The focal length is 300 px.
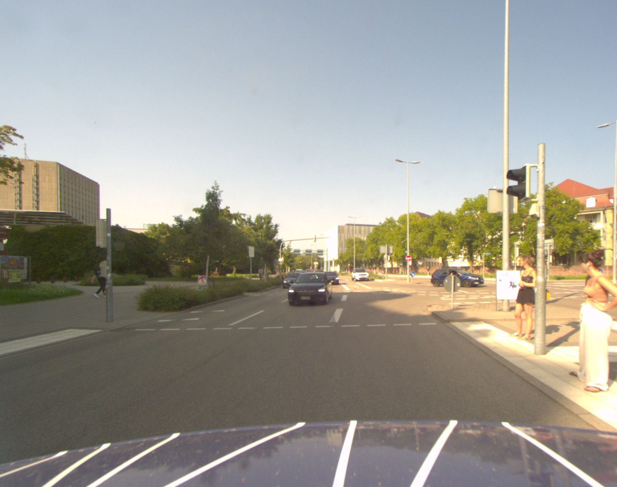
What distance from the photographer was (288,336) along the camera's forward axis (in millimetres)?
7401

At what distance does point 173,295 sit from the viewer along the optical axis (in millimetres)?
12816

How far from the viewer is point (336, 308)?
40.1 ft

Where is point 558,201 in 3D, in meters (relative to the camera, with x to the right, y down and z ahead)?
(48.55, -8.40, 51.50)

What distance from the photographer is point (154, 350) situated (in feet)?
22.8

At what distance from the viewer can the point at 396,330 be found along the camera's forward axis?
23.9 feet

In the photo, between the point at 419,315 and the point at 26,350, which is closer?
the point at 26,350

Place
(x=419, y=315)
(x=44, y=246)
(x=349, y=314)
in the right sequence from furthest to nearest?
(x=44, y=246) > (x=349, y=314) > (x=419, y=315)

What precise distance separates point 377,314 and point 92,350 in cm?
781

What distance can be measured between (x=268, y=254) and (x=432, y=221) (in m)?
58.6

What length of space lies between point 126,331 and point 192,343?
321 centimetres

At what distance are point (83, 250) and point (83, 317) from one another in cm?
2762

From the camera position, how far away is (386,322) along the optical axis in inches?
333

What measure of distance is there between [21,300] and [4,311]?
2.20m

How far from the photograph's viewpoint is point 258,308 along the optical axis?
44.5 ft

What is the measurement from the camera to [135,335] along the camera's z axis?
28.6 feet

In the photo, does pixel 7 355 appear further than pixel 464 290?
No

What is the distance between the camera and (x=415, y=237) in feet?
247

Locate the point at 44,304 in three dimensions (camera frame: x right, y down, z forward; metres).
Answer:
(-11.04, 2.72, 14.39)

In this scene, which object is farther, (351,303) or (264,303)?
(264,303)

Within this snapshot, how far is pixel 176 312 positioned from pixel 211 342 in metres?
5.58

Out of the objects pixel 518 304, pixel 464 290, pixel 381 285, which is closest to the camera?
pixel 518 304

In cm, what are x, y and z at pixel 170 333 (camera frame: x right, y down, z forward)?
(-376, 255, 877)
